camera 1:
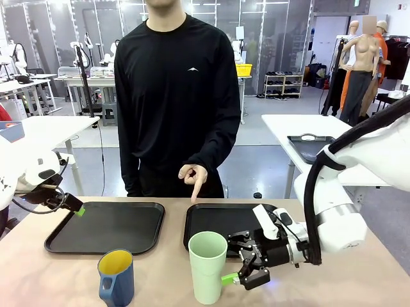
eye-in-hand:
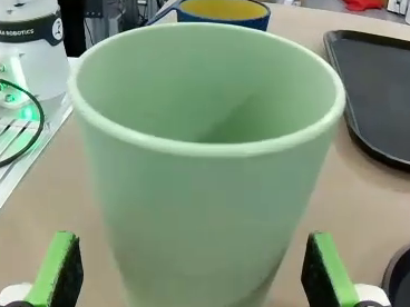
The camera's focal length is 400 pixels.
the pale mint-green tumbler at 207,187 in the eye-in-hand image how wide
~0.073 m
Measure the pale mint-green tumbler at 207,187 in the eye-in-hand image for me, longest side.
~0.120 m
